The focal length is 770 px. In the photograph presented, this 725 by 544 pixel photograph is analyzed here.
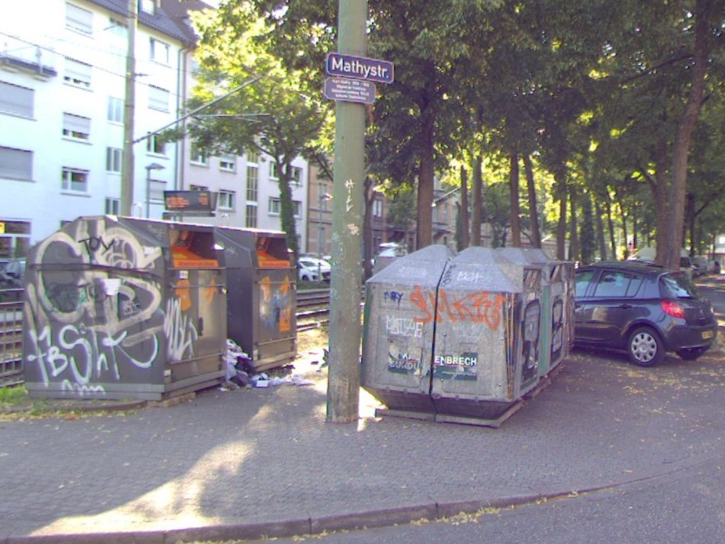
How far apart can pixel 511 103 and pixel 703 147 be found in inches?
459

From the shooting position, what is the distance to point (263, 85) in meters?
33.2

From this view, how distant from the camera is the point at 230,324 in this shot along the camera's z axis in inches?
396

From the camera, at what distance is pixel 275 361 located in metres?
10.7

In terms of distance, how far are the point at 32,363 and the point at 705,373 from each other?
26.9ft

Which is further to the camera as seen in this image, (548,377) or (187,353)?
(548,377)

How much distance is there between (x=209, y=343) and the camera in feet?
29.3

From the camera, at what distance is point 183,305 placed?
857cm

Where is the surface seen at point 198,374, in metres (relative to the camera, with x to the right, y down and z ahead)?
(-1.74, 1.06, 8.77)

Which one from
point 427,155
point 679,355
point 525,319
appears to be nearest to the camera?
point 525,319

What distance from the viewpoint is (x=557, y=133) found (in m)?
24.8

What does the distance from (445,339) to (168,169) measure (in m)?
46.4

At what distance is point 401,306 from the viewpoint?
7.27 m

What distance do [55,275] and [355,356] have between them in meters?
3.26

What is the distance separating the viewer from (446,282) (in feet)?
23.3

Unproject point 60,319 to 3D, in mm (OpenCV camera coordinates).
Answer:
(-3000, 458, 8372)

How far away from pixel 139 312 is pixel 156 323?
0.19 m

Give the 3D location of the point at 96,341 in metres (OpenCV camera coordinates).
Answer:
(-2.61, 0.66, 8.23)

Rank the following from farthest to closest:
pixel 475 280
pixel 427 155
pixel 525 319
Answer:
pixel 427 155 > pixel 525 319 > pixel 475 280

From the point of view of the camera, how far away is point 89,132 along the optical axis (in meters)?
44.9

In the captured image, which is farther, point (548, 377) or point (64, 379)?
point (548, 377)

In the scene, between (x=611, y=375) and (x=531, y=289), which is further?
(x=611, y=375)

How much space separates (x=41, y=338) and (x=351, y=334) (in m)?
3.33
